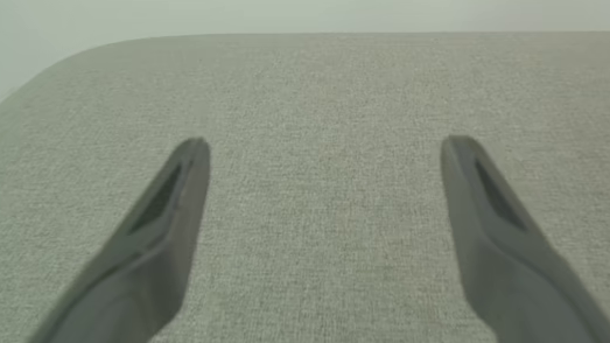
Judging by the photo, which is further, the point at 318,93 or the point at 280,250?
the point at 318,93

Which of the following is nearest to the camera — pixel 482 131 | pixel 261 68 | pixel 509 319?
pixel 509 319

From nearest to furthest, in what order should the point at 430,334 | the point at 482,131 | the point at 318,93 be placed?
the point at 430,334 < the point at 482,131 < the point at 318,93

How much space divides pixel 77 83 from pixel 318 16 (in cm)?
30.0

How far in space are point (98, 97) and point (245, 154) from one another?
16.5 centimetres

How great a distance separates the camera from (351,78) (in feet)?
1.318

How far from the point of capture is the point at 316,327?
0.781ft

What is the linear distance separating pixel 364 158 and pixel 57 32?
553 mm

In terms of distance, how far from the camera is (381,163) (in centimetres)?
31.1

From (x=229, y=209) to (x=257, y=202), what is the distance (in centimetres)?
1.5

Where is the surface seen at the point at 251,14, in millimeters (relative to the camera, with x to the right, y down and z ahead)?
(-63, -187, 669)

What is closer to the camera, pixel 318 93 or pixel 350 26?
pixel 318 93

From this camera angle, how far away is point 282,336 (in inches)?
9.31

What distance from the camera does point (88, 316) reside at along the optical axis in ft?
0.239

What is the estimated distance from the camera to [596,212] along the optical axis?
267 mm

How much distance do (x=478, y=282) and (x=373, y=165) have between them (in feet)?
0.733

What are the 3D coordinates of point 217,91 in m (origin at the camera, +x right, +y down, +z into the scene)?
(-0.062, -0.058, 0.409)

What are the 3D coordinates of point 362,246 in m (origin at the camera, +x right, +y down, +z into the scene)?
(0.027, 0.035, 0.266)

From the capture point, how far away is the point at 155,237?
0.276 feet

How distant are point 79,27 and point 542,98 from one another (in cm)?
57.5

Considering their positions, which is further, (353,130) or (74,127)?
(74,127)

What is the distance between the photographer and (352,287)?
25.0 centimetres

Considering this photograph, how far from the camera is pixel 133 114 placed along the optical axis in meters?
0.399
